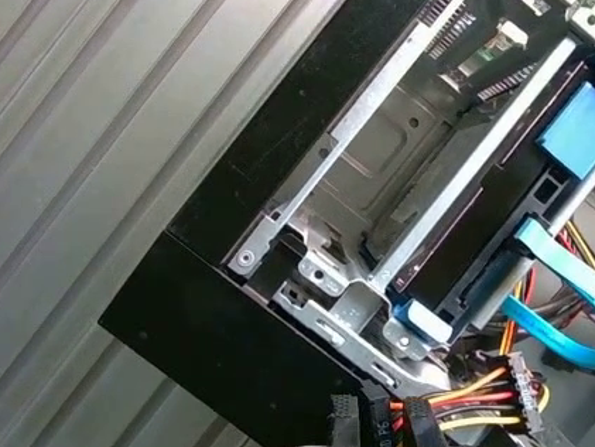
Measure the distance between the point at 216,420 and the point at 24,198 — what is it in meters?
0.177

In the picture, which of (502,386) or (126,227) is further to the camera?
(126,227)

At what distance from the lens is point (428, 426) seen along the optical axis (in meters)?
0.126

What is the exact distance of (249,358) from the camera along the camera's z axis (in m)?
0.170

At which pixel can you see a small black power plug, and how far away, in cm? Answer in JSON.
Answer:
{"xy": [375, 410], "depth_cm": 15.3}

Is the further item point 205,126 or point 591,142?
point 205,126

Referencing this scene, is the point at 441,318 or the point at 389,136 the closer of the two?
the point at 441,318

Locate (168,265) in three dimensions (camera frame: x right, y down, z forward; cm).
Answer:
(-3.7, 1.2, 16.8)

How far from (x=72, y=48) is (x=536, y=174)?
27.9 centimetres

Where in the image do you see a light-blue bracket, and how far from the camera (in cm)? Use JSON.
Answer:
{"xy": [590, 119], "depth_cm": 17.5}

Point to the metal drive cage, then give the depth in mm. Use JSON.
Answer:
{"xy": [363, 161], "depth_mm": 332}

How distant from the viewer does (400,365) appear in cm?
18.3

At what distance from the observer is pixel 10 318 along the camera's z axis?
0.355 metres

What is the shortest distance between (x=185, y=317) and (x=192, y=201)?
34 mm

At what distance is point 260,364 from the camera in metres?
0.170

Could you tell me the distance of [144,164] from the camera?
0.343 meters

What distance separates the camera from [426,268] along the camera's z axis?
7.34 inches

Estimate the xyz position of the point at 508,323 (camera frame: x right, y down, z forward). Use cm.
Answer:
(10.0, 4.7, 25.8)

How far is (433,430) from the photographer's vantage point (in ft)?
0.405
